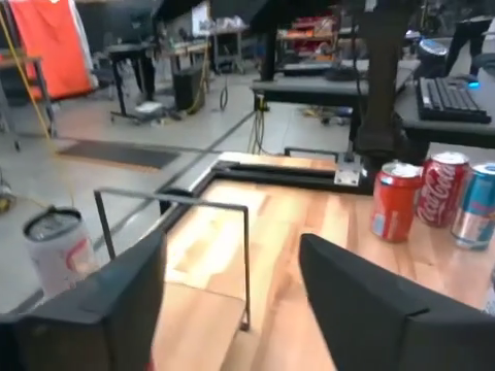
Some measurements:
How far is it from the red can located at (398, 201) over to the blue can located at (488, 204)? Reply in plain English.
Just about 0.117 m.

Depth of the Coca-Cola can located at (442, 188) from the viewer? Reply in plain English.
It's 0.556 m away.

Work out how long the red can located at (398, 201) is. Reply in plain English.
0.130 m.

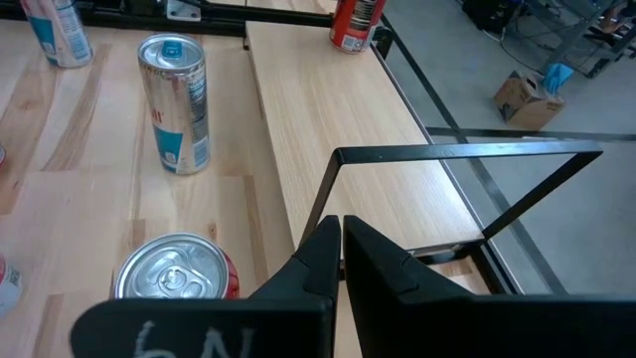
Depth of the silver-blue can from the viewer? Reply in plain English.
It's 0.276 m away.

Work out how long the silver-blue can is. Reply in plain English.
0.140 m.

